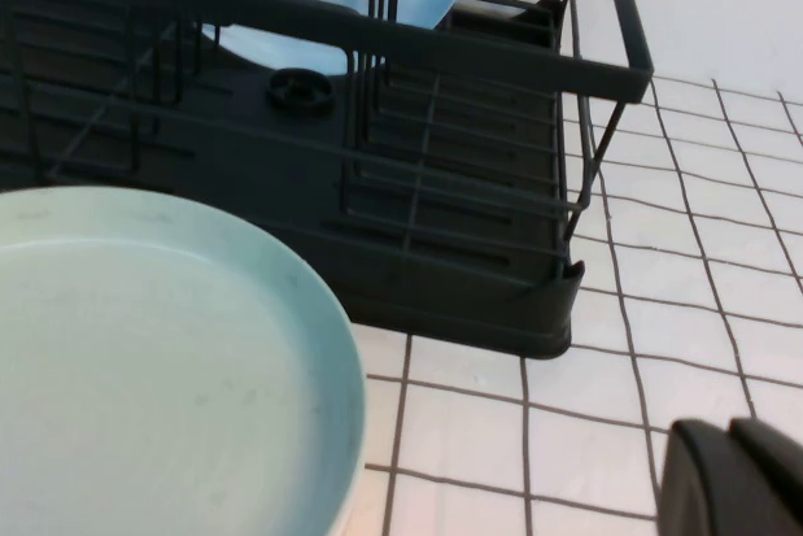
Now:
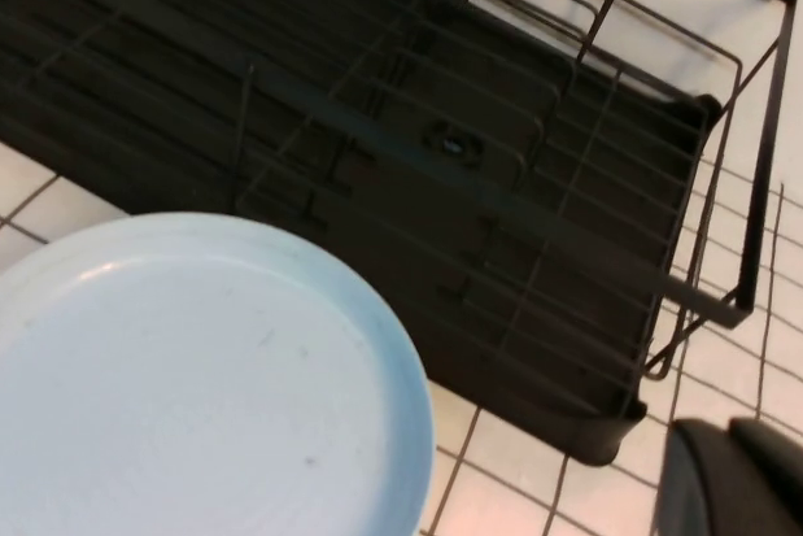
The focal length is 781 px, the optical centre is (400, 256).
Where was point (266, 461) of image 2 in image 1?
[163, 443]
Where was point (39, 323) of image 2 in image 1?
out of view
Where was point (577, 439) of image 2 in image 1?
[526, 328]
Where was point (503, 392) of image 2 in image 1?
[430, 299]
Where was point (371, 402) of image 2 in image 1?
[277, 342]
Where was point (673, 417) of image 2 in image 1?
[620, 280]
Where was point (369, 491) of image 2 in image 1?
[301, 435]
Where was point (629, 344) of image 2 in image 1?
[549, 224]
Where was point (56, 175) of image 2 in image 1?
out of view
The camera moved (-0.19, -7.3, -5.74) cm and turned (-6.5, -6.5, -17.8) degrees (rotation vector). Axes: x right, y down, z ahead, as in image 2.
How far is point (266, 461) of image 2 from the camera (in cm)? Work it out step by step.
Same point in image 1: (163, 443)
Lens distortion: small
Corrected for the turn = (163, 443) rotated by (6.5, 6.5, 17.8) degrees = (229, 285)
Disparity in y = 285 - 461 = -176 px
Pixels from centre = 285 - 256 = 29 px
Depth = (focal length * move down - pixels from centre * move ahead) / disparity = (781 * (-7.3) - 29 * (-5.74)) / (-176) = (-5701.3 - (-166.46)) / (-176) = -5534.84 / (-176) = 31.4 cm
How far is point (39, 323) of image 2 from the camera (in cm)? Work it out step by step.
Same point in image 1: out of view, so can't triangulate
Depth by eye: about 32.2 cm
